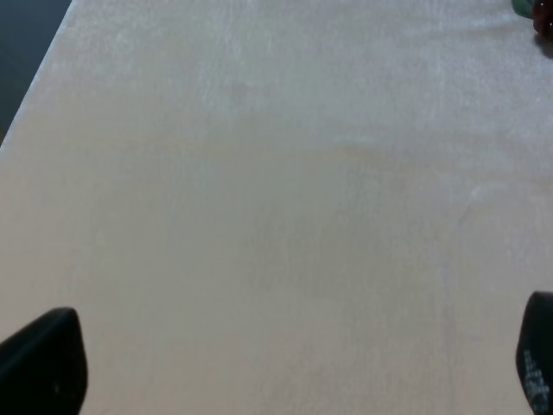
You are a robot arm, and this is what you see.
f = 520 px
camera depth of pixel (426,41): 503 mm
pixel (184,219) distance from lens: 375 mm
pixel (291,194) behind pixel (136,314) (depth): 63 mm
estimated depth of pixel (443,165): 414 mm
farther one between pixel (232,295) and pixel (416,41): pixel (416,41)
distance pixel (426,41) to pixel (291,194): 225 mm
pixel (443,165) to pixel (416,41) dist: 154 mm
